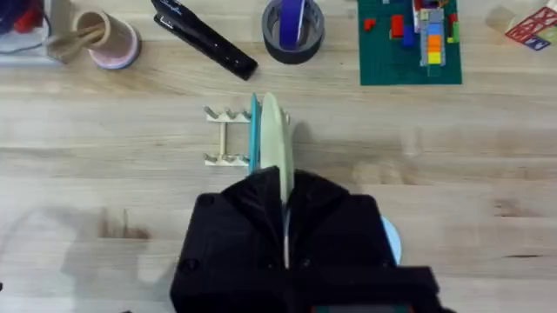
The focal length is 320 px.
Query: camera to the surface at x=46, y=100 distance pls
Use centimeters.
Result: 51.7 cm
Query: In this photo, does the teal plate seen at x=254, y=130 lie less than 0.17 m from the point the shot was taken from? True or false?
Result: false
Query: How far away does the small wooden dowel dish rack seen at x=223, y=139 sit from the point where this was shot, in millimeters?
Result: 495 mm
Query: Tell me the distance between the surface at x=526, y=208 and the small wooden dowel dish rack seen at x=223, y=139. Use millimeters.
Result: 475 mm
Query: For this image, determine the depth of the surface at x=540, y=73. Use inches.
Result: 19.8 in
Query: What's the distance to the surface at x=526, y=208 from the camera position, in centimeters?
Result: 48.2 cm
